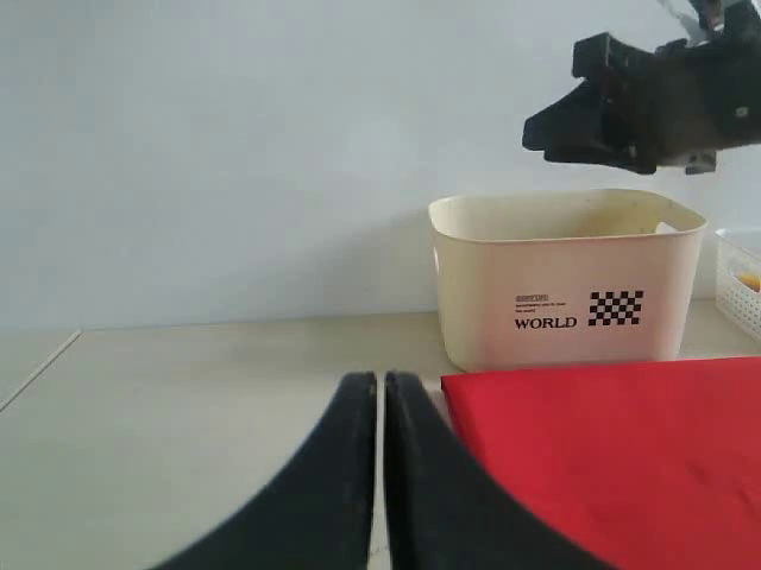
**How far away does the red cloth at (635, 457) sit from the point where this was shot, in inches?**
Around 16.8 in.

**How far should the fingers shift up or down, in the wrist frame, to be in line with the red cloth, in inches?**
Down 8.3 in.

